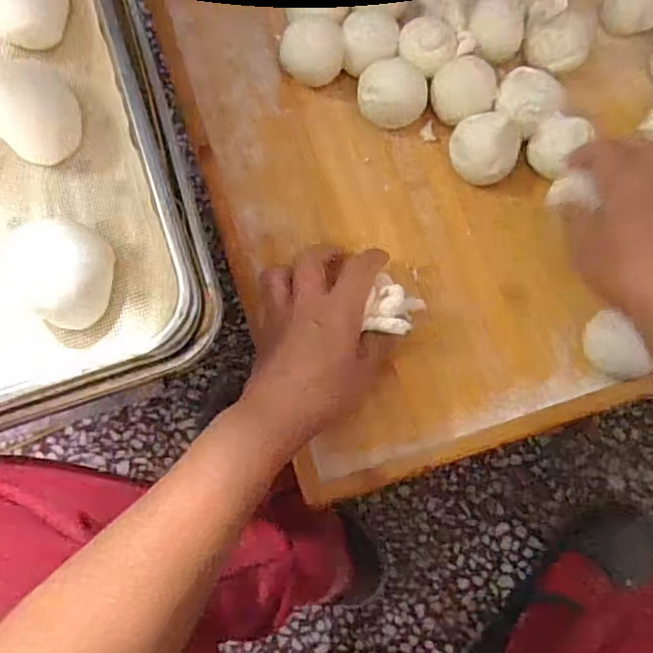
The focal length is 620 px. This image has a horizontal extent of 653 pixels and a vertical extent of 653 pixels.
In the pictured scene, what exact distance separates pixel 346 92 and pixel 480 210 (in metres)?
0.14

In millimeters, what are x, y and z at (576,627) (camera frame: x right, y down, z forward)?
(197, 237, 491)

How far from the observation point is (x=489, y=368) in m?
0.45

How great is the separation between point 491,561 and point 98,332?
18.62 inches

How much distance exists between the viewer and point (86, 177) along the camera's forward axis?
388 mm

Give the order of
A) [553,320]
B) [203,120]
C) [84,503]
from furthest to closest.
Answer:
1. [203,120]
2. [553,320]
3. [84,503]

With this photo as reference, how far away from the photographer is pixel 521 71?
454 mm

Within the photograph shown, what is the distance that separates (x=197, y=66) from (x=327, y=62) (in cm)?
11.1

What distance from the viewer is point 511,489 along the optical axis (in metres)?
0.65

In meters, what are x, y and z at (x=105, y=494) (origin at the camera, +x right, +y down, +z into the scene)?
(-0.131, 0.100, 0.369)

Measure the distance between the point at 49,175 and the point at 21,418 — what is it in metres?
0.15

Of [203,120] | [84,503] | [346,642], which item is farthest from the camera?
[346,642]

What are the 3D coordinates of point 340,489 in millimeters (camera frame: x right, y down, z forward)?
(10, 110, 420)

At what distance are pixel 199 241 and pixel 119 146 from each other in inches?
3.25

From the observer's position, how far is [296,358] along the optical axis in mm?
366

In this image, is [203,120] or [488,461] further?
[488,461]

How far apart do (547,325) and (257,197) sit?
0.768 feet

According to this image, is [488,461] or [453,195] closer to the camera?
[453,195]

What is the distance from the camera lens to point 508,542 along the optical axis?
2.106ft

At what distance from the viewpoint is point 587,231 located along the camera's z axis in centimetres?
37.5

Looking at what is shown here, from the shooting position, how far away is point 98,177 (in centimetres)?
38.8

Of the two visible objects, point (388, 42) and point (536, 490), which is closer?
point (388, 42)

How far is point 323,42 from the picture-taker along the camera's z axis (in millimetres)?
467
